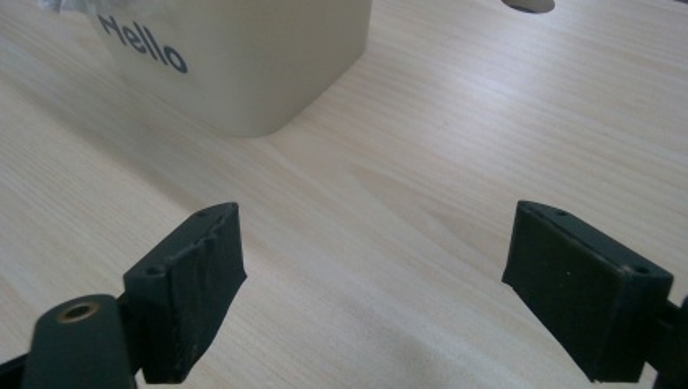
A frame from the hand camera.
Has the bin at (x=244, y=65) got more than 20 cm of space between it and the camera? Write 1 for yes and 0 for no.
0

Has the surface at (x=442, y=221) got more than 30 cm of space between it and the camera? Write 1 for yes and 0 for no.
0

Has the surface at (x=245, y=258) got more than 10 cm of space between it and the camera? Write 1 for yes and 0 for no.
1

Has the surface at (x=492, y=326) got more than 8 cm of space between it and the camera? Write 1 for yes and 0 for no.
1

